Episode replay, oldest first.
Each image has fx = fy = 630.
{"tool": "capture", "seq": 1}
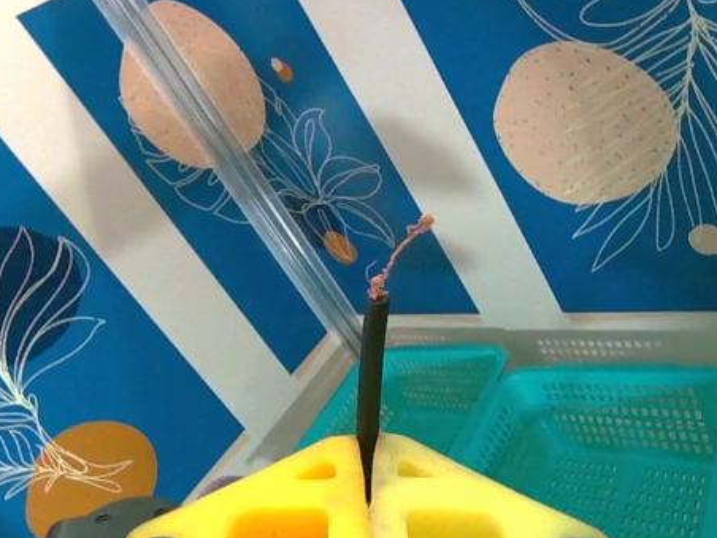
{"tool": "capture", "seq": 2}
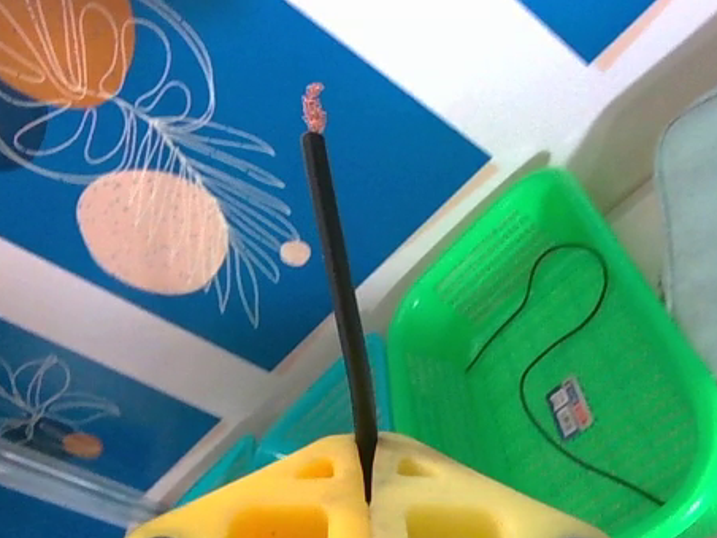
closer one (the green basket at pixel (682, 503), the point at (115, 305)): green basket at pixel (682, 503)
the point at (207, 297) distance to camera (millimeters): 757
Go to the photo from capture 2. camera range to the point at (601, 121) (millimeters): 606
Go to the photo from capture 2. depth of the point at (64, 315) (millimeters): 776
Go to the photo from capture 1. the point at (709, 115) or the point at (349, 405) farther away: point at (349, 405)
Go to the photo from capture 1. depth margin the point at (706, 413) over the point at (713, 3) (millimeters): 162
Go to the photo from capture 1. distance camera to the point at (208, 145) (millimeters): 895
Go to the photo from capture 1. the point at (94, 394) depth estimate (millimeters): 785
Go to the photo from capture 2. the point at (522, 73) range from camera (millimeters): 576
